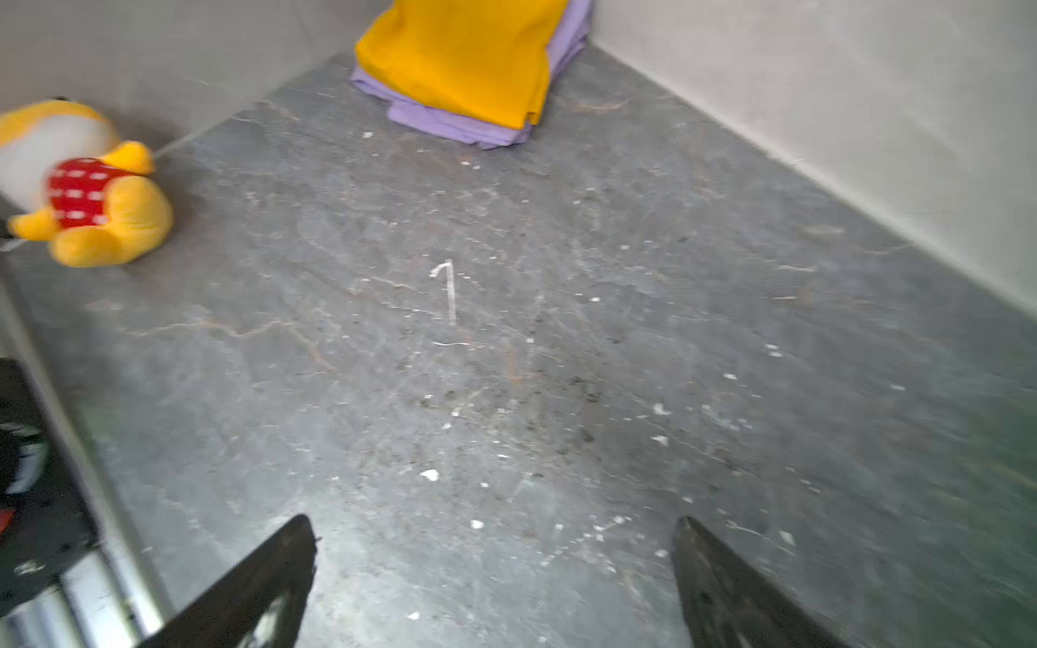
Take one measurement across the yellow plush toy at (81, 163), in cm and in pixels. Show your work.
Physical size ~ 16.3 cm
Endpoints: (75, 103), (93, 266)
Size in the image = sqrt((93 - 75)**2 + (266 - 103)**2) = 164 px
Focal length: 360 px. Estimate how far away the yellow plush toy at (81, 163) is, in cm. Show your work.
Distance = focal length * physical size / size in the image = 360 * 16.3 / 164 = 35.8 cm
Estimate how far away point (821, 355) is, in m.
0.344
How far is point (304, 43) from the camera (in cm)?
53.5
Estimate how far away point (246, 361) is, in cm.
33.6
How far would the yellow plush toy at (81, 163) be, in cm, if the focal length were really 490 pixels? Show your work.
Distance = focal length * physical size / size in the image = 490 * 16.3 / 164 = 48.7 cm
